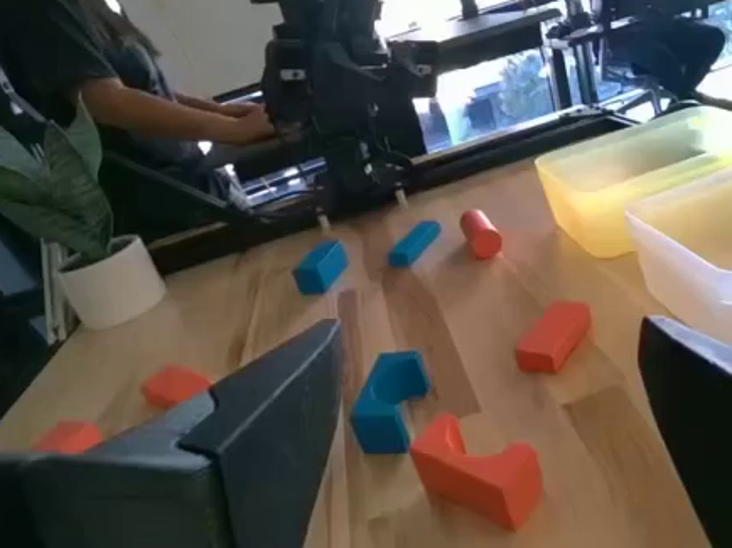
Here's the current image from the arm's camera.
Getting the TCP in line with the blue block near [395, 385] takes 4 centimetres left and 16 centimetres down.
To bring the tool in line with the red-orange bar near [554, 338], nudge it right.
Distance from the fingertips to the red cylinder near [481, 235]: 41 centimetres.
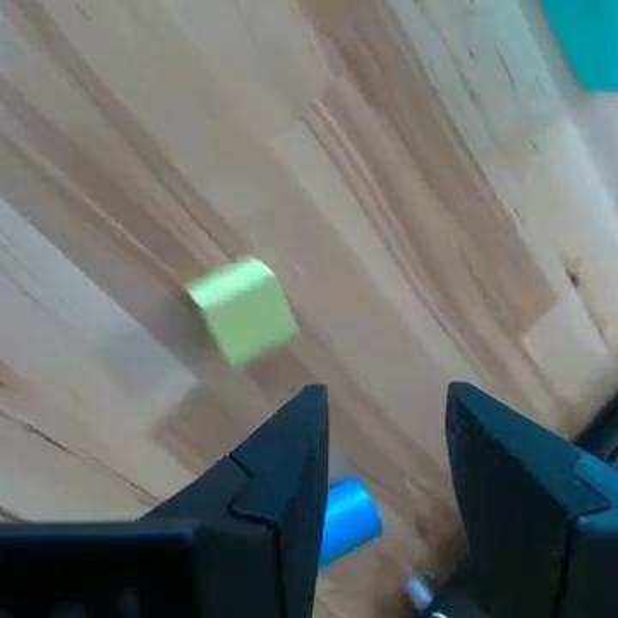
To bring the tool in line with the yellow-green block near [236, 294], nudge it left.
